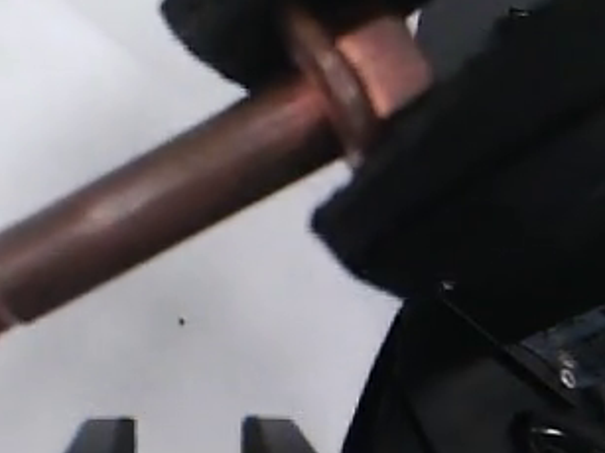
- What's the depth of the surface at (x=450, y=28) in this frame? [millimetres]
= 507
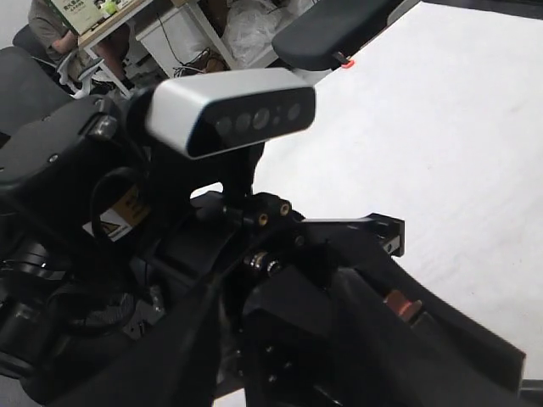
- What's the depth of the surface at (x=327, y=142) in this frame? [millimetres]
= 535
